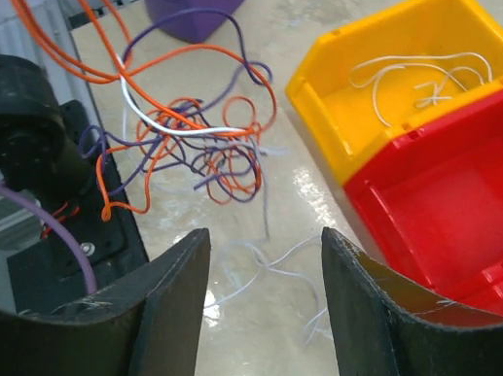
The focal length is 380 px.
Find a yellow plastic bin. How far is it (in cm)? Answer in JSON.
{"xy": [443, 21], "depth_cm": 36.0}
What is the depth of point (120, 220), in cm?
37.4
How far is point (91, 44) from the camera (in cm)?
48.7
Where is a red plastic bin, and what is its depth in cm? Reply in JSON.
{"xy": [462, 203], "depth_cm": 34.2}
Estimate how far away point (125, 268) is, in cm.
35.9
